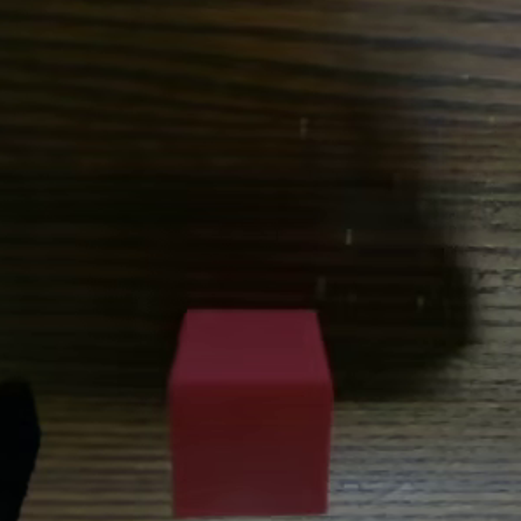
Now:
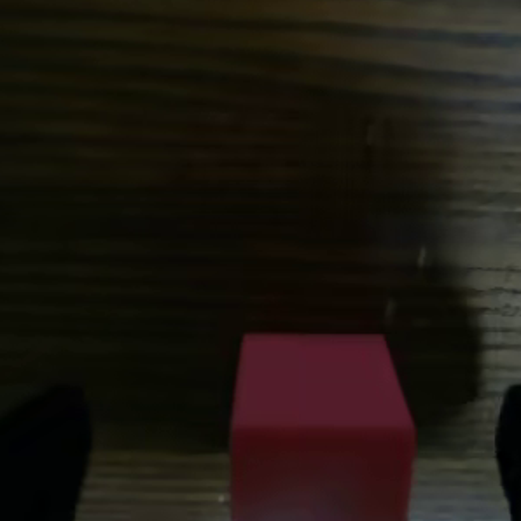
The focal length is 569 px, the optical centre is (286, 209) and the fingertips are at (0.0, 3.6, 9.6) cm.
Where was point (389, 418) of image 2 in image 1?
[308, 377]
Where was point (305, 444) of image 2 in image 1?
[234, 399]
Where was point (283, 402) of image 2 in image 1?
[217, 363]
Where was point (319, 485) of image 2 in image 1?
[247, 436]
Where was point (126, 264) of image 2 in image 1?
[78, 246]
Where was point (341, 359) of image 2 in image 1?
[276, 329]
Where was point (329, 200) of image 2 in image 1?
[265, 187]
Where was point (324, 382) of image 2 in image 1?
[257, 347]
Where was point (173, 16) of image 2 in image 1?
[123, 21]
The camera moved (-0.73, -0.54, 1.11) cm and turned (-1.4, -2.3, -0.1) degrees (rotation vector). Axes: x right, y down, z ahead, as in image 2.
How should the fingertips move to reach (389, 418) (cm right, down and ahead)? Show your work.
Match in image 1: (308, 377)
Lens distortion: small
Corrected for the turn = (308, 377) rotated by (1.4, 2.3, 0.1) degrees = (330, 362)
Shift in x = 330 - 389 = -59 px
Pixels from centre = 330 - 286 = 44 px
Depth = (focal length · move right - pixels from centre · move ahead) / shift = (569 · (-0.73) - 44 · 1.11) / (-59) = (-415.37 - 48.84) / (-59) = -464.21 / (-59) = 7.9 cm
Right of the camera = (x - centre x) · depth / focal length = (389 - 286) · 7.9 / 569 = 1.4 cm
Down from the camera = (y - centre y) · depth / focal length = (418 - 209) · 7.9 / 569 = 2.9 cm
Offset = (right, down, depth) - fingertips = (1.4, 2.9, 7.9) - (0.0, 3.6, 9.6) = (1.4, -0.7, -1.7) cm
Between the fingers? maybe
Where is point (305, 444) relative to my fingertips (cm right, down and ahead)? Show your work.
Match in image 1: (234, 399)
Lens distortion: small
Corrected for the turn = (234, 399) rotated by (1.4, 2.3, 0.1) degrees = (257, 383)
Shift in y = 383 - 444 = -61 px
Pixels from centre = 383 - 209 = 174 px
Depth = (focal length · move down - pixels from centre · move ahead) / shift = (569 · (-0.54) - 174 · 1.11) / (-61) = (-307.26 - 193.14) / (-61) = -500.4 / (-61) = 8.2 cm
Right of the camera = (x - centre x) · depth / focal length = (305 - 286) · 8.2 / 569 = 0.3 cm
Down from the camera = (y - centre y) · depth / focal length = (444 - 209) · 8.2 / 569 = 3.4 cm
Offset = (right, down, depth) - fingertips = (0.3, 3.4, 8.2) - (0.0, 3.6, 9.6) = (0.3, -0.2, -1.4) cm
Between the fingers? yes
